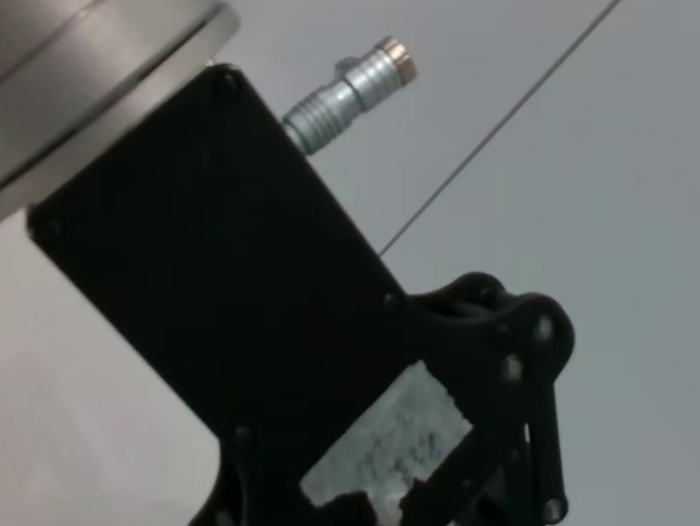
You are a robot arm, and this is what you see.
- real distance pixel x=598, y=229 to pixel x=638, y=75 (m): 0.077
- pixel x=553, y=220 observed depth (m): 0.449
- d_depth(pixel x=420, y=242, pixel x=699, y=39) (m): 0.088
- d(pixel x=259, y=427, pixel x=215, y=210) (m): 0.032
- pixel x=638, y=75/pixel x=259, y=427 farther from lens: pixel x=638, y=75
